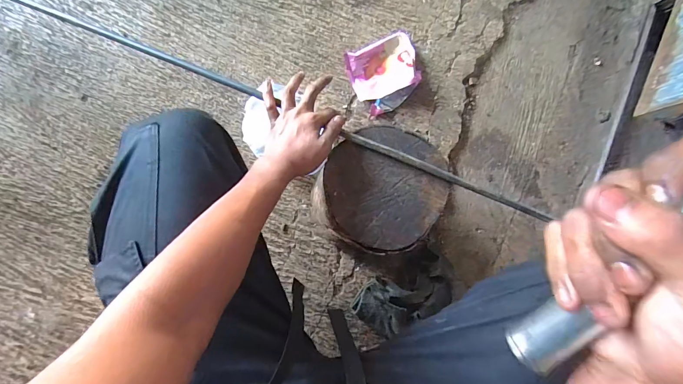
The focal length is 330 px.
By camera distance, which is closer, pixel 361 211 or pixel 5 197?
pixel 361 211

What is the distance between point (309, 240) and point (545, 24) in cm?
77.6

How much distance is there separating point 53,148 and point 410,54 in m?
0.743

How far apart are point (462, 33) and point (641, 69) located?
1.533 feet

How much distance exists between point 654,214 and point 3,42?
0.993 meters

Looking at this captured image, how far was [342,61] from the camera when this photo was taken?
721mm

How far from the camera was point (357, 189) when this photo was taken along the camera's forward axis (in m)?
0.492

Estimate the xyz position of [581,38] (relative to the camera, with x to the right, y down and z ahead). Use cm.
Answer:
(60.1, -38.4, 82.9)

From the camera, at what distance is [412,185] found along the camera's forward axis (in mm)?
508

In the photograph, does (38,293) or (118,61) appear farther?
(118,61)

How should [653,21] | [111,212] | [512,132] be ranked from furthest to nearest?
1. [653,21]
2. [512,132]
3. [111,212]

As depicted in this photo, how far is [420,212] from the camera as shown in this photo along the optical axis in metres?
0.501

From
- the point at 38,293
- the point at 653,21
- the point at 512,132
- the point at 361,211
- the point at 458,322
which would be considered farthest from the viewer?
the point at 653,21

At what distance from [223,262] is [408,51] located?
2.033ft

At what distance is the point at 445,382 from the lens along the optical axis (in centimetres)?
40.4

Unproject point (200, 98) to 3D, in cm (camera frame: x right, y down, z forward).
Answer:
(-29.1, -19.2, 68.2)

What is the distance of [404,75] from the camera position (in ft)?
2.315

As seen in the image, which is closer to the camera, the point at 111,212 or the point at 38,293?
the point at 111,212

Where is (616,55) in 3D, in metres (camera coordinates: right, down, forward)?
(0.689, -0.342, 0.830)

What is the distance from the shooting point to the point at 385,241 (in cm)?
48.7

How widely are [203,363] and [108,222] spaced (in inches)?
7.36

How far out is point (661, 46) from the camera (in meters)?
0.754

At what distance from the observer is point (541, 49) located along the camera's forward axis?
80.7 centimetres
